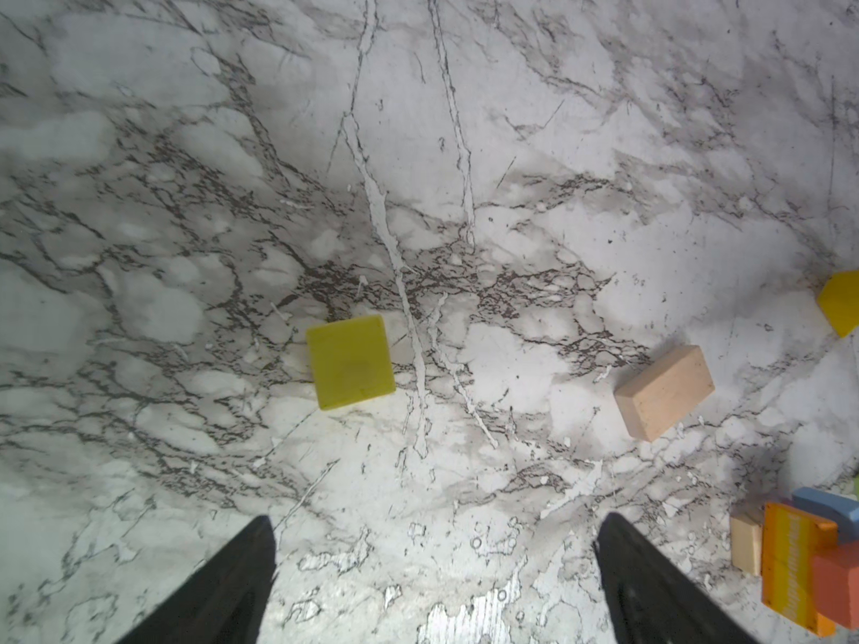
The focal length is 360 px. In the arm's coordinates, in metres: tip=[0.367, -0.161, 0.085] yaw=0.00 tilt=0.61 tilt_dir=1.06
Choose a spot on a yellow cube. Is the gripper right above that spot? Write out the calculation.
Yellow cube: at (349, 362)
Going straight down, the gripper lands at: (376, 455)
Offset right in the image ≈ -0.015 m
Offset up in the image ≈ 0.042 m
Image right, in the arm's axes = (cos(yaw), sin(yaw)) = (cos(0.00), sin(0.00)) = (1.000, 0.000)
Image up, in the arm's axes = (-sin(yaw), cos(yaw)) = (0.000, 1.000)
Move = offset right × image right + offset up × image up = -0.015 × (1.000, 0.000) + 0.042 × (0.000, 1.000) = (-0.015, 0.042) m
New position = tip + move = (0.367, -0.161) + (-0.015, 0.042) = (0.352, -0.119) m
Length of the move = √((-0.015)² + 0.042²) = 0.045 m
Lined up (within 0.02 m)? 0.045 ≥ 0.02, so no
